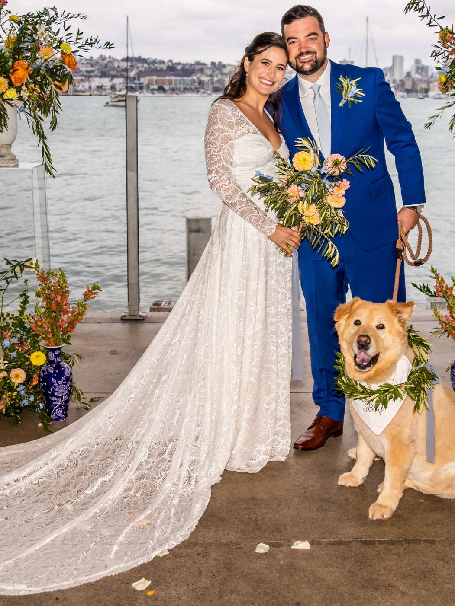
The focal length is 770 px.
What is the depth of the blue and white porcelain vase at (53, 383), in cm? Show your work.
Edges: (55, 346), (55, 421)
Real size ≈ 35.4 cm
Size in pixels = 421 - 346 = 75 px
Depth = focal length × real size / size in pixels = 770 × 35.4 / 75 = 363.4 cm
